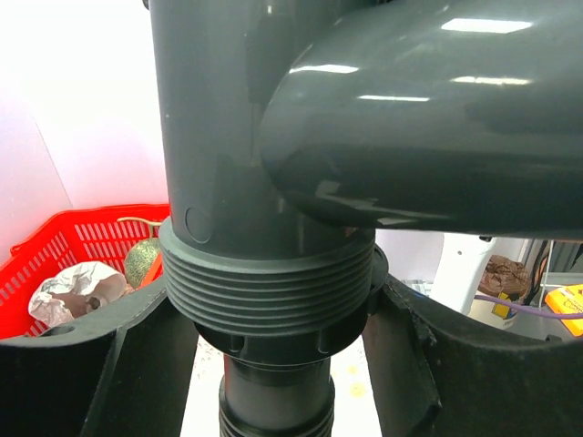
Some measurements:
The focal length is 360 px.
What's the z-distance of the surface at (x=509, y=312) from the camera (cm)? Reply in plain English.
The distance from the camera to the surface at (x=509, y=312) is 67.9 cm.

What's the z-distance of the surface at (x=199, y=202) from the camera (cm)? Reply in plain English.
The distance from the camera to the surface at (x=199, y=202) is 8.2 cm.

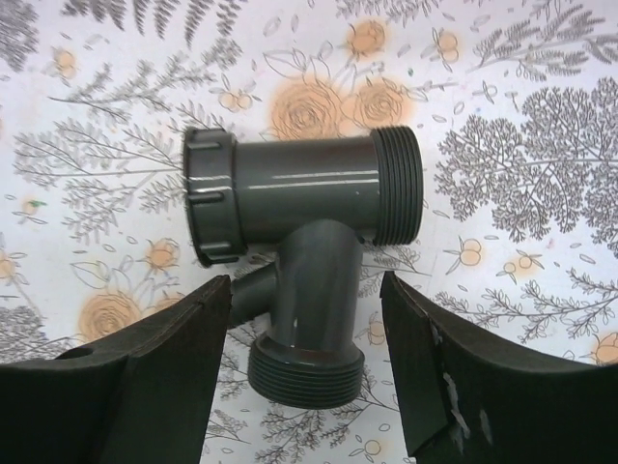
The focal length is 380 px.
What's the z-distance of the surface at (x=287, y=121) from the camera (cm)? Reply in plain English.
The distance from the camera to the surface at (x=287, y=121) is 21.9 cm.

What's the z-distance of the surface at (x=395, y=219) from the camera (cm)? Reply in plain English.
The distance from the camera to the surface at (x=395, y=219) is 16.7 cm.

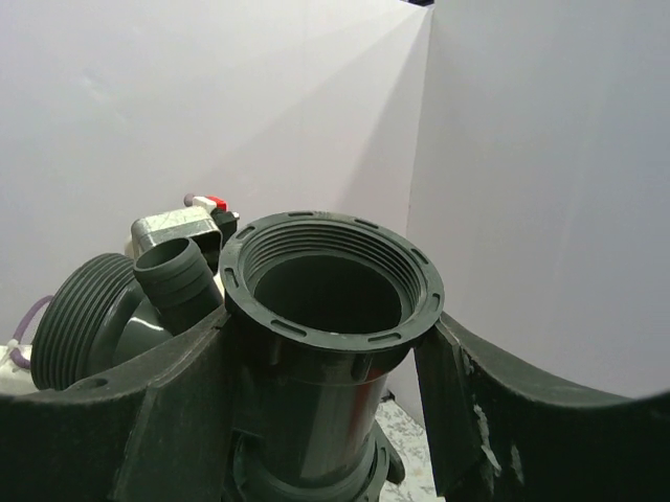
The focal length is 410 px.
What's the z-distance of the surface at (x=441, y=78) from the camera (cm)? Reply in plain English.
The distance from the camera to the surface at (x=441, y=78) is 90.0 cm.

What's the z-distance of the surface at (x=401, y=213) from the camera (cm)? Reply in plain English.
The distance from the camera to the surface at (x=401, y=213) is 100.7 cm.

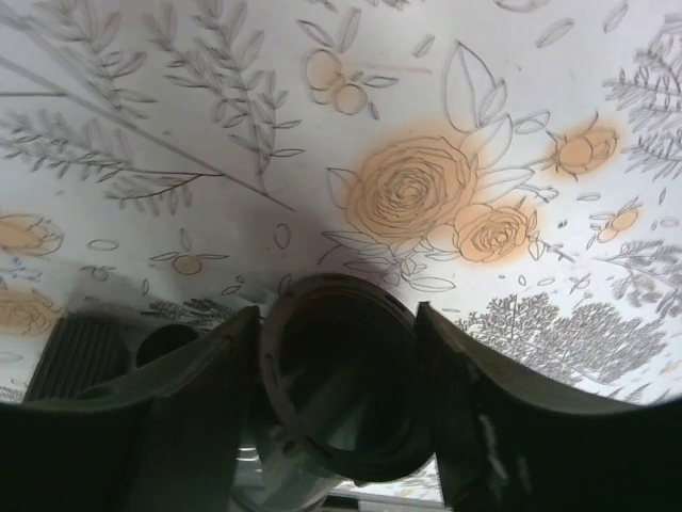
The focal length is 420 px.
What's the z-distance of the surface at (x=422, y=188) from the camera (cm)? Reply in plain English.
The distance from the camera to the surface at (x=422, y=188) is 13.2 cm.

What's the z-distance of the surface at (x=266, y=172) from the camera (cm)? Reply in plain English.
The distance from the camera to the surface at (x=266, y=172) is 11.9 cm.

